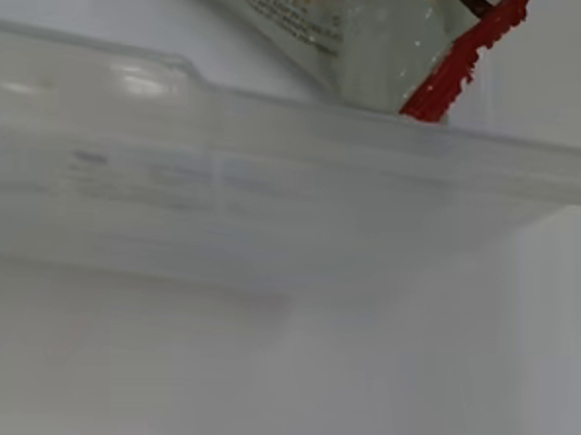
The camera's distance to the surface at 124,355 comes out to 0.281 metres.
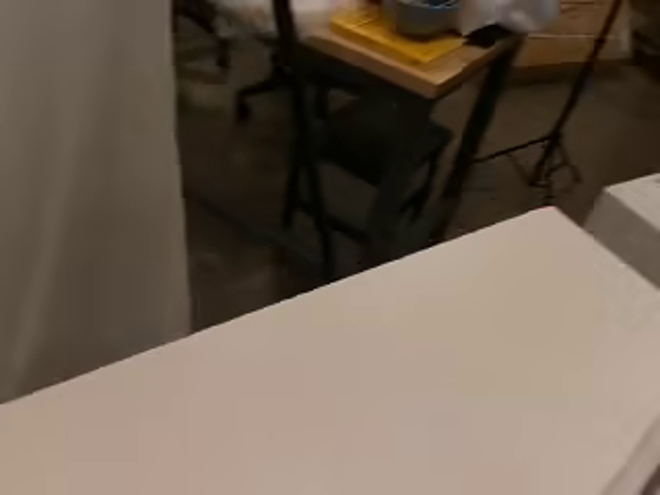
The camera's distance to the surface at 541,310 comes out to 0.587 metres.
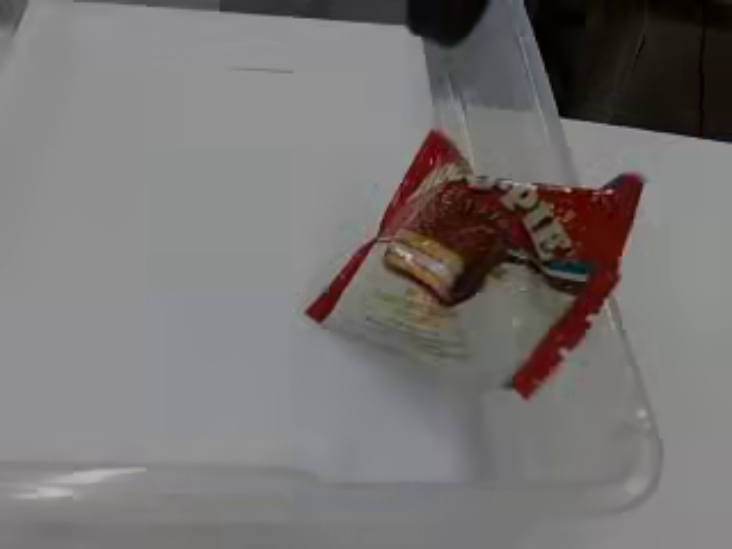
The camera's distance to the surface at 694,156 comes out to 0.584 metres.
